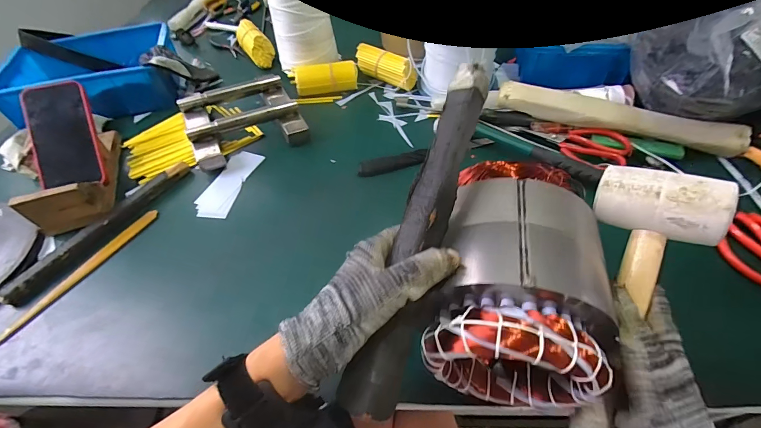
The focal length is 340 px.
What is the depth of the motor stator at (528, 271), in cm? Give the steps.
Edge pixels: (521, 161), (521, 406)
Physical span ≈ 21.6 cm
Span in the image = 406 - 161 = 245 px
Distance from the camera = focal length × physical span / span in the image = 340 × 21.6 / 245 = 30.0 cm
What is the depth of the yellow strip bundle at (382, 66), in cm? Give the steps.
Edge pixels: (355, 55), (417, 79)
Physical span ≈ 12.8 cm
Span in the image = √((417 - 355)² + (79 - 55)²) = 66 px
Distance from the camera = focal length × physical span / span in the image = 340 × 12.8 / 66 = 65.9 cm
